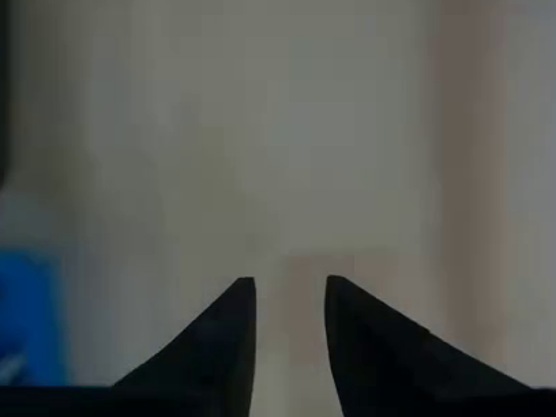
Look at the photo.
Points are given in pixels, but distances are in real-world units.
The segment joining the spot at (196,303) and the spot at (199,15) has a length of 107 millimetres.
The spot at (143,209) and the spot at (190,29) are 67 millimetres apart.
The spot at (22,161) sits 152 millimetres from the camera.
A string stretched from the spot at (251,130) to the spot at (220,4) would measure 46 millimetres.
